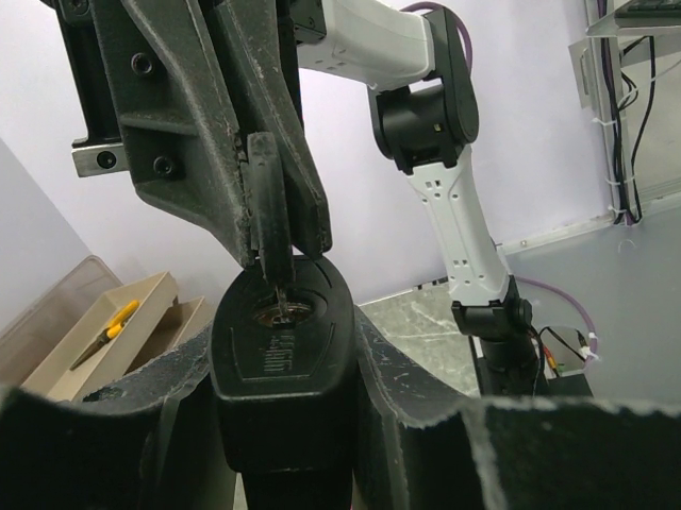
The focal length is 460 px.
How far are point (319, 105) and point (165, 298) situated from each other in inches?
16.82

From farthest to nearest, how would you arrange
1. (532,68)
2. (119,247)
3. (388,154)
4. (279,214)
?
(119,247) → (532,68) → (388,154) → (279,214)

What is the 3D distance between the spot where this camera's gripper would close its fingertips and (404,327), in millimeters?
692

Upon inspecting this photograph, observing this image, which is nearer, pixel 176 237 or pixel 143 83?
pixel 143 83

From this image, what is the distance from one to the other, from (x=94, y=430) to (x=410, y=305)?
2.777 ft

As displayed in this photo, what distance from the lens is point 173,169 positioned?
14.0 cm

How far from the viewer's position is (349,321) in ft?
0.320

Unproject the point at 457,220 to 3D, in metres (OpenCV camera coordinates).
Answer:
(0.125, -0.037, 0.504)

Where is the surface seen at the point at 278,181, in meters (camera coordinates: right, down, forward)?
(-0.012, -0.014, 0.088)

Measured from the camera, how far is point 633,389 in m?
0.556

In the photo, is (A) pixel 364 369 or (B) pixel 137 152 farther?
(B) pixel 137 152

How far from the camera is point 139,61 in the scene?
0.131 meters

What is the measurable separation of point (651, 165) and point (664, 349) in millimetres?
383

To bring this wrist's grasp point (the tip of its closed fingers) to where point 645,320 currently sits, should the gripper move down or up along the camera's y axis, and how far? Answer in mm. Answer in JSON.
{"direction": "down", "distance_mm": 69}

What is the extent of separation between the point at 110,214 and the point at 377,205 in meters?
0.543

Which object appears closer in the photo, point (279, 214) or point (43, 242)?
point (279, 214)

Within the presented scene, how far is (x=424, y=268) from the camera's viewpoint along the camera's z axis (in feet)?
3.042

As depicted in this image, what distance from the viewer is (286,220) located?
0.295ft

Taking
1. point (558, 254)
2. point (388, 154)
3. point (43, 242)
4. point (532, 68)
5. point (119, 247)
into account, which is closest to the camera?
point (388, 154)

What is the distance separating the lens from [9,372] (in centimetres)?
69.8

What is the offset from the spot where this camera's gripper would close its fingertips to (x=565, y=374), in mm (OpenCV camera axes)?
(307, 138, 462)

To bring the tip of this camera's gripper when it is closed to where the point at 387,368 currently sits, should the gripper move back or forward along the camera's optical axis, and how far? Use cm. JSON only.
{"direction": "back", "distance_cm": 5.8}

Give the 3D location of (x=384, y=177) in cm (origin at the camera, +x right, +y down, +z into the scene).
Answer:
(7.8, -13.9, 83.5)

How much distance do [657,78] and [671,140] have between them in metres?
0.126

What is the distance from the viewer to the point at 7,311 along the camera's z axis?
30.15 inches

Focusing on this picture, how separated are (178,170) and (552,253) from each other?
79.6 cm

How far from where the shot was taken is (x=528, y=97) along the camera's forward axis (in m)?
0.752
